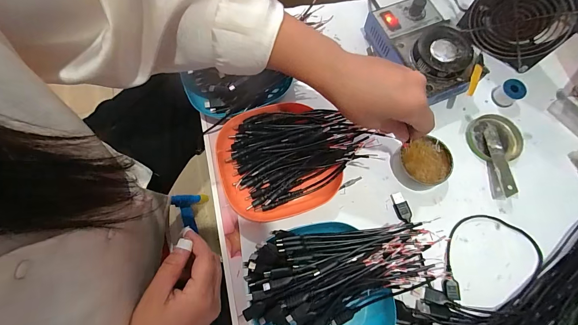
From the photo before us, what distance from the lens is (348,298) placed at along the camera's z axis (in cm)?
29.7

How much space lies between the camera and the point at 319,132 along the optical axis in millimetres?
341

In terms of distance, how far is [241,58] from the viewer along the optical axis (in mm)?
273

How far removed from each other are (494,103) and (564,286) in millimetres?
234

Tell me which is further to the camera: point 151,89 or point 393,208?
point 151,89

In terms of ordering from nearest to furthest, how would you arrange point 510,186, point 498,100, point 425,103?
point 425,103 → point 510,186 → point 498,100

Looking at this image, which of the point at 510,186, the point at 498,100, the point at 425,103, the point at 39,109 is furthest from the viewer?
the point at 498,100

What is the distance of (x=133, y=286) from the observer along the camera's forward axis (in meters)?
0.279

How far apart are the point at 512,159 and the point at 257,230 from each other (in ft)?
1.106

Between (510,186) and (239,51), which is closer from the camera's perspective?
(239,51)

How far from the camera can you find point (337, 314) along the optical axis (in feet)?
1.002

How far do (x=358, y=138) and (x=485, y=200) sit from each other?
0.182 metres

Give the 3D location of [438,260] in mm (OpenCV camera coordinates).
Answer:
(153, 100, 298)

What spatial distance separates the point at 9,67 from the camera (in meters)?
0.187

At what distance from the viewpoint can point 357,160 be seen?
14.71 inches

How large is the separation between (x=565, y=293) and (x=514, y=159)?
158 millimetres

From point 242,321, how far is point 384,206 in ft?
0.687

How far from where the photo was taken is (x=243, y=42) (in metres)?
0.261

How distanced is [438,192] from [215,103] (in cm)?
30.6

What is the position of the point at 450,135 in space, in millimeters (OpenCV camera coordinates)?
(218, -36, 392)

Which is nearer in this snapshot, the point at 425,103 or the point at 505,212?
the point at 425,103

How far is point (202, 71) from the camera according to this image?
15.52 inches

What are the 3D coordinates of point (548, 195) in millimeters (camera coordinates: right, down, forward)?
(323, 41, 363)
